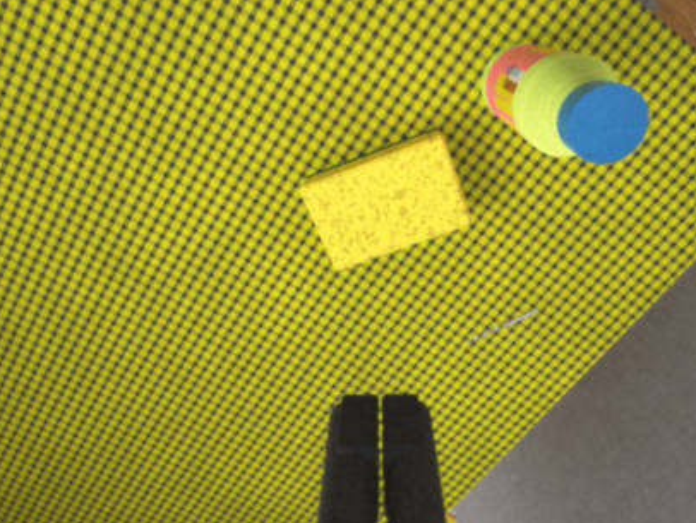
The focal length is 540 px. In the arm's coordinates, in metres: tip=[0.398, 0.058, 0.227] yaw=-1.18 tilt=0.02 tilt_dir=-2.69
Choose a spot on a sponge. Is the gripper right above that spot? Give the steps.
Sponge: at (386, 199)
Spot straight below the gripper: (376, 184)
Error right in the image ≈ 0.006 m
Error up in the image ≈ -0.010 m
Image right, in the arm's axes = (cos(yaw), sin(yaw)) = (cos(-1.18), sin(-1.18)) = (0.381, -0.925)
Image up, in the arm's axes = (-sin(yaw), cos(yaw)) = (0.925, 0.381)
Move = error right × image right + error up × image up = 0.006 × (0.381, -0.925) + (-0.010) × (0.925, 0.381) = (-0.007, -0.009) m
Target = tip + move = (0.398, 0.058) + (-0.007, -0.009) = (0.391, 0.049) m
Length of the move = √((-0.007)² + (-0.009)²) = 0.011 m
Lined up (within 0.02 m)? 0.011 < 0.02, so yes
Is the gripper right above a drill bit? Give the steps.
Drill bit: at (504, 324)
Spot straight below the gripper: (376, 184)
Error right in the image ≈ 0.091 m
Error up in the image ≈ -0.113 m
Image right, in the arm's axes = (cos(yaw), sin(yaw)) = (cos(-1.18), sin(-1.18)) = (0.381, -0.925)
Image up, in the arm's axes = (-sin(yaw), cos(yaw)) = (0.925, 0.381)
Move = error right × image right + error up × image up = 0.091 × (0.381, -0.925) + (-0.113) × (0.925, 0.381) = (-0.070, -0.127) m
Target = tip + move = (0.398, 0.058) + (-0.070, -0.127) = (0.328, -0.069) m
Length of the move = √((-0.070)² + (-0.127)²) = 0.145 m
Lined up (within 0.02 m)? 0.145 ≥ 0.02, so no
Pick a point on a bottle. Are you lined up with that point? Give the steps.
Bottle: at (564, 103)
Spot straight below the gripper: (376, 184)
Error right in the image ≈ 0.073 m
Error up in the image ≈ 0.061 m
Image right, in the arm's axes = (cos(yaw), sin(yaw)) = (cos(-1.18), sin(-1.18)) = (0.381, -0.925)
Image up, in the arm's axes = (-sin(yaw), cos(yaw)) = (0.925, 0.381)
Move = error right × image right + error up × image up = 0.073 × (0.381, -0.925) + 0.061 × (0.925, 0.381) = (0.084, -0.044) m
Target = tip + move = (0.398, 0.058) + (0.084, -0.044) = (0.482, 0.014) m
Length of the move = √(0.084² + (-0.044)²) = 0.095 m
Lined up (within 0.02 m)? 0.095 ≥ 0.02, so no
